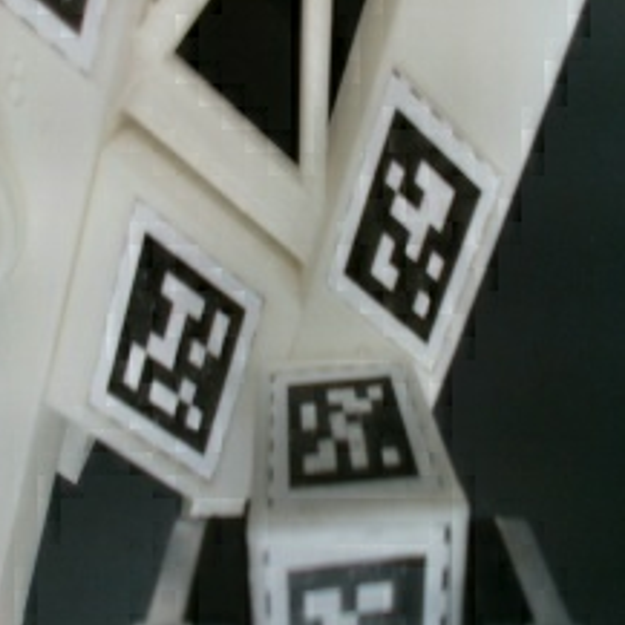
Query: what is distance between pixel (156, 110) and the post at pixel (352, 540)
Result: 5.7 centimetres.
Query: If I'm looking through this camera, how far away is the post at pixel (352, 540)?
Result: 6.0 centimetres.
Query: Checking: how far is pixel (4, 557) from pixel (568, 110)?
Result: 20.5 centimetres.
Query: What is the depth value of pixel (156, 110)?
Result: 8.5 centimetres.
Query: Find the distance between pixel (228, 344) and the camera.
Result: 8.8 centimetres.
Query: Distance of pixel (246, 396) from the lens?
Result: 9.0 centimetres.
